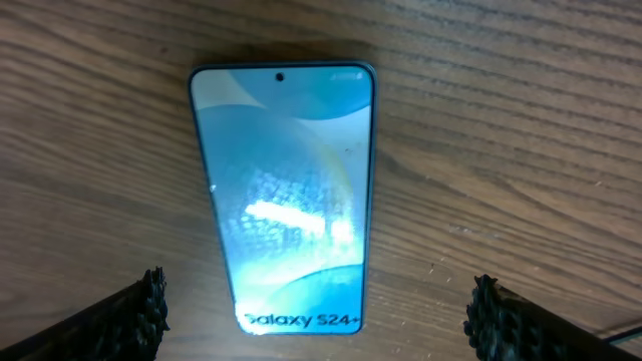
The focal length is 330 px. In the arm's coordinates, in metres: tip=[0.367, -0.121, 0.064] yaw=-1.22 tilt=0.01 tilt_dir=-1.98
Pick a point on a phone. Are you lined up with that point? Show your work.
Phone: pixel (284, 114)
Spot straight below the gripper: (319, 194)
Gap right in the picture ~ -0.015 m
Gap up in the picture ~ 0.037 m
Picture right, in the arm's axes = (cos(yaw), sin(yaw)) = (cos(-1.22), sin(-1.22)) = (0.344, -0.939)
Picture up, in the arm's axes = (-sin(yaw), cos(yaw)) = (0.939, 0.344)
Move = gap right * picture right + gap up * picture up = -0.015 * (0.344, -0.939) + 0.037 * (0.939, 0.344) = (0.030, 0.027) m
Target = tip + move = (0.367, -0.121) + (0.030, 0.027) = (0.397, -0.094) m
Length of the move = sqrt(0.030**2 + 0.027**2) = 0.040 m
Lined up (within 0.02 m)? 0.040 >= 0.02, so no
